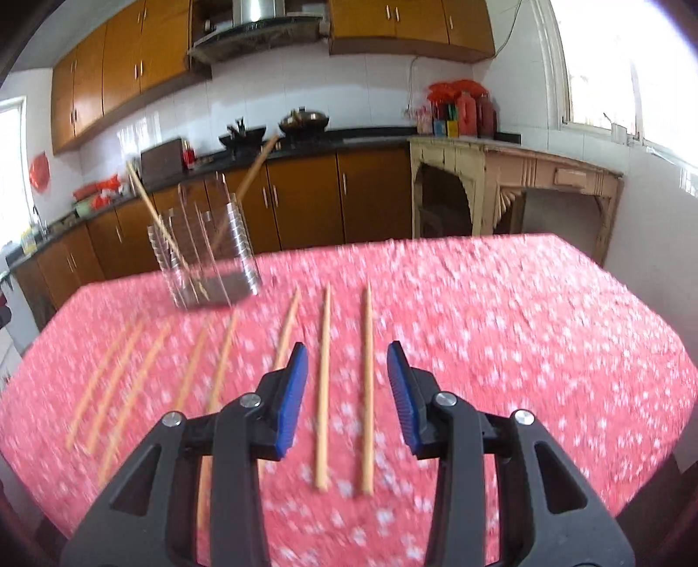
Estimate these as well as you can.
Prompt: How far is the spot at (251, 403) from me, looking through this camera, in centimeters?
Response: 7.2

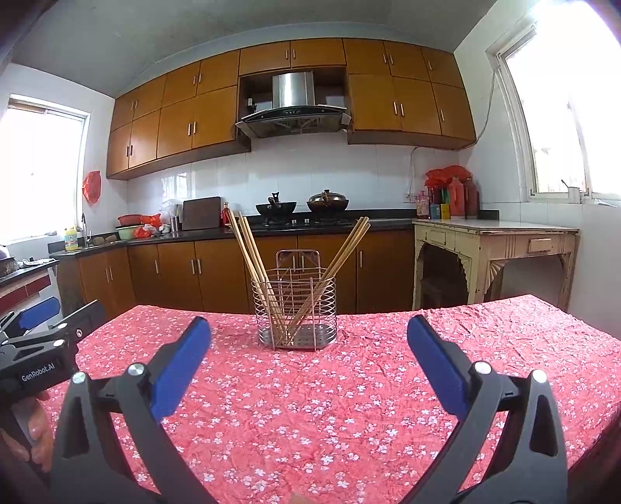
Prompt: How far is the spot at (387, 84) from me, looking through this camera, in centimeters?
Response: 147.6

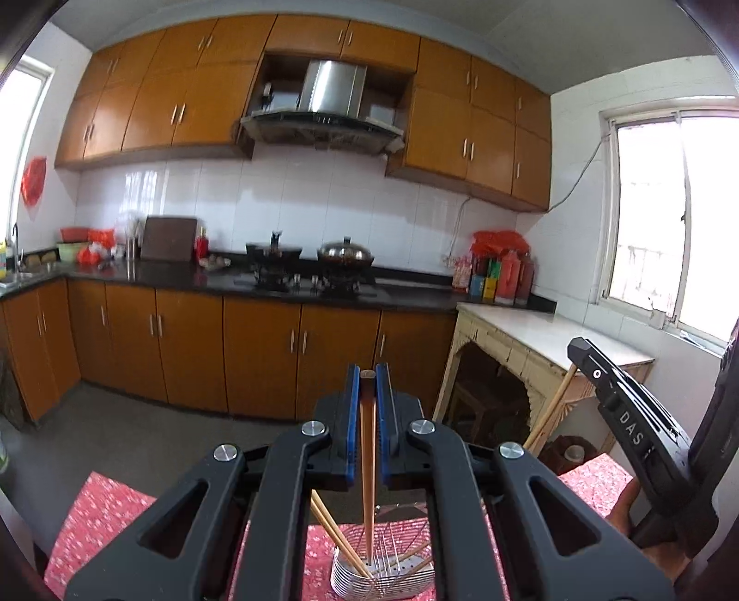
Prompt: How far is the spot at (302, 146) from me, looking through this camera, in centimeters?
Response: 158.2

